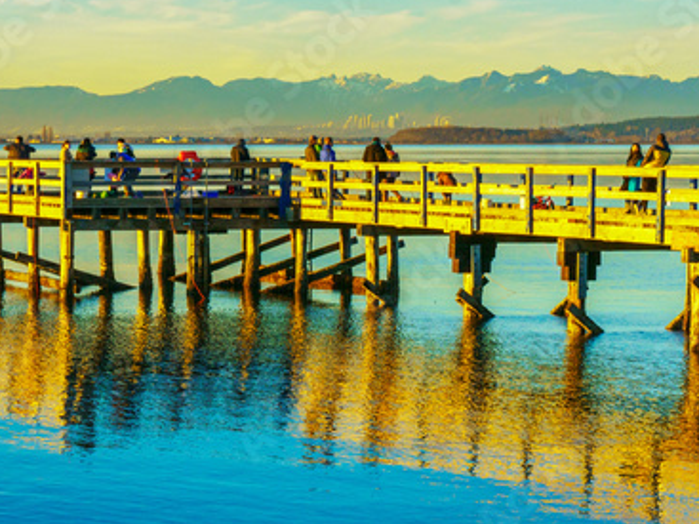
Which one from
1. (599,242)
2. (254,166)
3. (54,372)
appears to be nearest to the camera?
(54,372)

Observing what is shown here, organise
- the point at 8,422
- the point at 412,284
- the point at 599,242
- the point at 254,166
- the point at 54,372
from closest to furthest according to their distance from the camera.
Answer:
the point at 8,422 → the point at 54,372 → the point at 599,242 → the point at 254,166 → the point at 412,284

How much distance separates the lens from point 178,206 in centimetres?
3858

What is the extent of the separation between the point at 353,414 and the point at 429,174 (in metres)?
13.1

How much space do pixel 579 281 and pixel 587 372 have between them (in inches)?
221

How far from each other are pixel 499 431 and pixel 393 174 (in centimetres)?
1663

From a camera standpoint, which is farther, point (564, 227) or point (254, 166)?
point (254, 166)

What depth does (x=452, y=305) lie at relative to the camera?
40.3 metres

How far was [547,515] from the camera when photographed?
17.0 m

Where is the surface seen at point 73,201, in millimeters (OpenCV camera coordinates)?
(-6190, -1382, 37317)

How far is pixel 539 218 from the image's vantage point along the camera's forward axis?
3229 cm

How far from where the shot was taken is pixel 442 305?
132ft

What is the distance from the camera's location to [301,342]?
105 ft

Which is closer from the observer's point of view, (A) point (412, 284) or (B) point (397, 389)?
(B) point (397, 389)

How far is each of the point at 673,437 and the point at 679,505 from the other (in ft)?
13.7

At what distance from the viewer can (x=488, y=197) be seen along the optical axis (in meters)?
37.4

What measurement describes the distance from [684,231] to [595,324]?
5884mm

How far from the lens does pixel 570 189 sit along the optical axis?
1227 inches

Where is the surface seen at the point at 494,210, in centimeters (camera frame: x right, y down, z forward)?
(290, -104, 3467)

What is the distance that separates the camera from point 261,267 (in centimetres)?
4177

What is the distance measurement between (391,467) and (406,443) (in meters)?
1.72

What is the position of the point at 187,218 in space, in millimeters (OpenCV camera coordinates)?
(-3779, -1031, 39132)

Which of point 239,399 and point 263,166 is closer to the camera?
point 239,399
